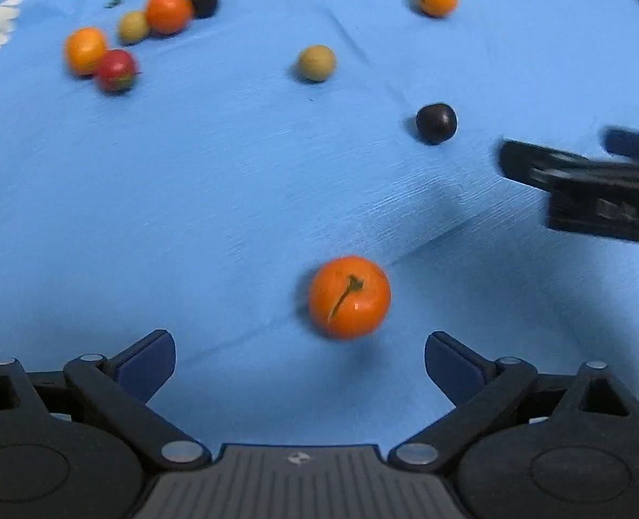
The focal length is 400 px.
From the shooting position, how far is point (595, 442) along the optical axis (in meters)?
0.053

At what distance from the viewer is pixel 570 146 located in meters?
0.254

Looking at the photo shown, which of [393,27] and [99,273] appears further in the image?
[393,27]

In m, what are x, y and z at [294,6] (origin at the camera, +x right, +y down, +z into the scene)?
(-0.019, -0.208, 0.282)

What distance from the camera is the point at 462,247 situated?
0.215 m

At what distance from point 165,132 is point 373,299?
16.3 centimetres

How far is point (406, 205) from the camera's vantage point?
0.222m

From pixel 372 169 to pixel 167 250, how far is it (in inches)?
4.92

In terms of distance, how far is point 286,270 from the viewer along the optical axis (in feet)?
0.668

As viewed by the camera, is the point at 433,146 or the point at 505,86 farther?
the point at 505,86

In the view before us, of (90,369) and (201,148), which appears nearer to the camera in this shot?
(90,369)

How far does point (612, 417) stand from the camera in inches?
2.28

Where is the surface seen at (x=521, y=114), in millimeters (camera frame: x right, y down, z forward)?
(153, -106, 259)

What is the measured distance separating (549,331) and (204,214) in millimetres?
207

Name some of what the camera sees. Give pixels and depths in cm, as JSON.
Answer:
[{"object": "green stem", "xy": [355, 285], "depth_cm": 17.5}, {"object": "blue cloth", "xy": [150, 213], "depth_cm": 20.8}, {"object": "red fruit", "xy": [115, 70], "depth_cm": 22.3}]

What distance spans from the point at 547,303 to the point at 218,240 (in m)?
0.191

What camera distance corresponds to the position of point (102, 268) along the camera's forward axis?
0.195 meters

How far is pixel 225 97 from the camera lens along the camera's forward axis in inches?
9.49
